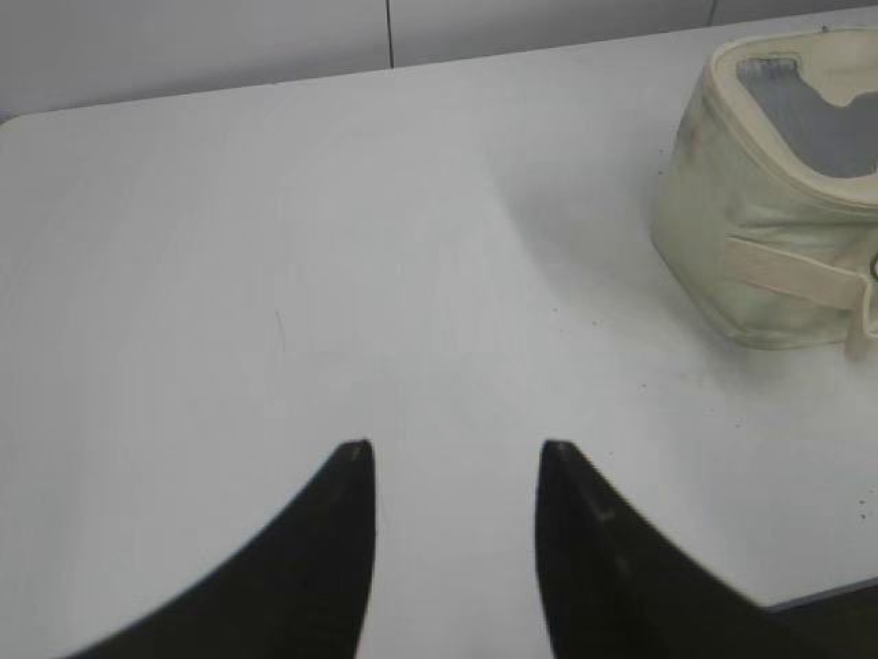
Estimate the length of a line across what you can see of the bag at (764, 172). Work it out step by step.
Physical size ≈ 18.7 cm
Edges: (764, 37), (764, 349)
Apparent size = 349 - 37 = 312 px
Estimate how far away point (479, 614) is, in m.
0.327
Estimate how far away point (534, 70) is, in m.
0.675
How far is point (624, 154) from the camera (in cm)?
57.8
